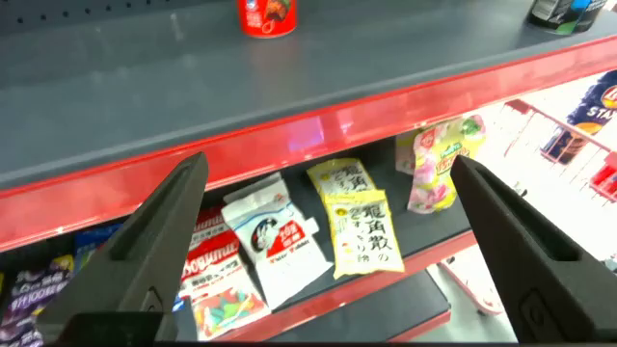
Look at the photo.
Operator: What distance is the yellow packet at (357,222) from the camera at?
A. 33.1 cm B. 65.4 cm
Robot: B. 65.4 cm
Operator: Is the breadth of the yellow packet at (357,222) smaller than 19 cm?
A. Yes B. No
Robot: A. Yes
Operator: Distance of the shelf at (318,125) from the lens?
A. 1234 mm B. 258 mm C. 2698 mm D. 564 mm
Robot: B. 258 mm
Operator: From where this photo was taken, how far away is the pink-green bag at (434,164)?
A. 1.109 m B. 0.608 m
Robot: B. 0.608 m
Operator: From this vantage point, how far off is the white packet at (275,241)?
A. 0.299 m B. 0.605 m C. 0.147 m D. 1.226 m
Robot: B. 0.605 m
